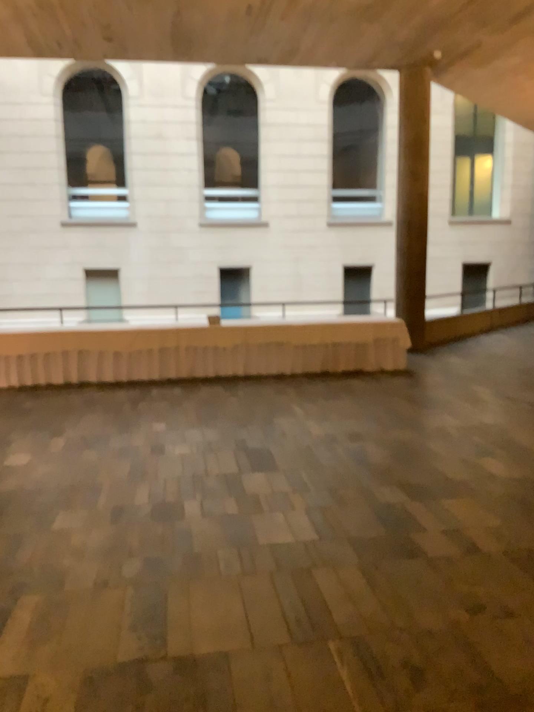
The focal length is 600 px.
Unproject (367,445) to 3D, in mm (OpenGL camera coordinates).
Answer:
(843, -806, -4988)

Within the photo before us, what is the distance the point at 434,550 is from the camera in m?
3.20

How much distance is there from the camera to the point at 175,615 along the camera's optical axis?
2.69 meters

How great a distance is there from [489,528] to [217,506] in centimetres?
166

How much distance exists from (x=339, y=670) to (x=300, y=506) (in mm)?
1543

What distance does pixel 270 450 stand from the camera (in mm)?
4973

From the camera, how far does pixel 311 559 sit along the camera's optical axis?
10.3 feet

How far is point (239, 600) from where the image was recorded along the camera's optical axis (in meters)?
2.78

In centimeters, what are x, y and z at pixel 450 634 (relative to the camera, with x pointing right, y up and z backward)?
(77, -120, -251)

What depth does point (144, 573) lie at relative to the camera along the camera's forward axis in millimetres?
3045

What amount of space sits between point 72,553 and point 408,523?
1.92 metres

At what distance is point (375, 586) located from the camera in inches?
113

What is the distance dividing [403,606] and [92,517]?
1996mm

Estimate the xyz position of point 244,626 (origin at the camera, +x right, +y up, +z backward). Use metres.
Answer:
(-0.09, -1.20, -2.59)

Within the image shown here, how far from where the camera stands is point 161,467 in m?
4.64

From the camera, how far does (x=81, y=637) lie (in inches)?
100
